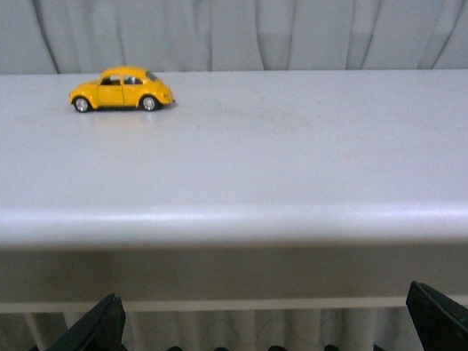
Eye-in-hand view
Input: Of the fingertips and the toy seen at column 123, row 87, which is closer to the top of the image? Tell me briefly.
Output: The toy seen at column 123, row 87 is closer to the top edge than the fingertips.
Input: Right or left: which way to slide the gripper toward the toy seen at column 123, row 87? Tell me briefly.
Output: Looks like left.
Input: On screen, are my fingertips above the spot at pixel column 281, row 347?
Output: Yes.
